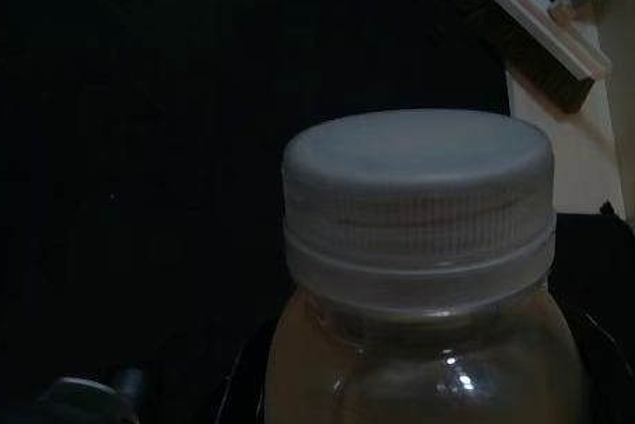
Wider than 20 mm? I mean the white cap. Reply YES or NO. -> YES
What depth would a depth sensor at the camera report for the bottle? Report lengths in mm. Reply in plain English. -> From the viewpoint of this photo, the bottle is 64 mm away.
